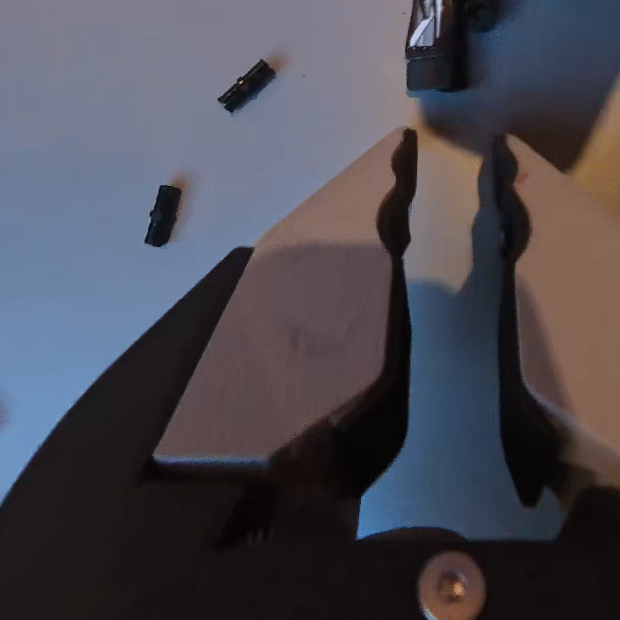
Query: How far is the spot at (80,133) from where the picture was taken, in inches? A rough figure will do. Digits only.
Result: 7
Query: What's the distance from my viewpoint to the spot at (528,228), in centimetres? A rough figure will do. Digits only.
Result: 9
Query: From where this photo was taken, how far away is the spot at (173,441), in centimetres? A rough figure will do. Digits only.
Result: 8
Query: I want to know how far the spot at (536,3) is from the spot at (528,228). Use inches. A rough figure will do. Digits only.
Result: 3
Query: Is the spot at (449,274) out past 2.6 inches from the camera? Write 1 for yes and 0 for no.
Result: 1
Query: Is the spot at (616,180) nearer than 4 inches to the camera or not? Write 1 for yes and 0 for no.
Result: 0
